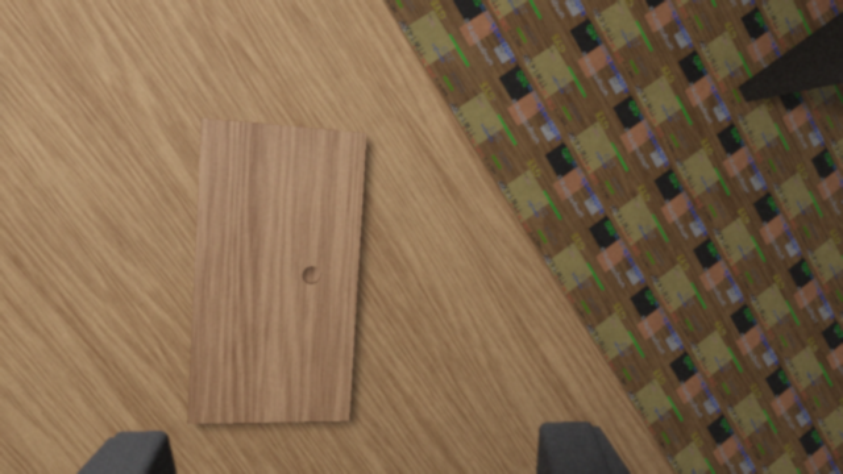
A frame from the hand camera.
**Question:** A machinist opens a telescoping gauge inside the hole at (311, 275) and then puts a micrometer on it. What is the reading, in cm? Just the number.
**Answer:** 1.3

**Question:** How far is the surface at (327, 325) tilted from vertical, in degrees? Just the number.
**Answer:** 90

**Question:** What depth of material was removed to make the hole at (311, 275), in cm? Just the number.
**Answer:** 0.8

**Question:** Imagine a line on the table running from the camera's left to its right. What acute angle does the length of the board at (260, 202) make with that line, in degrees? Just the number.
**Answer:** 86

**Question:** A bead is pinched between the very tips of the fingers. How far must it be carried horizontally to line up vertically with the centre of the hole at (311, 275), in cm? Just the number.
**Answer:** 1.2

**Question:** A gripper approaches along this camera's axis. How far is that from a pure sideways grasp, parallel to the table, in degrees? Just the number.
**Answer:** 76

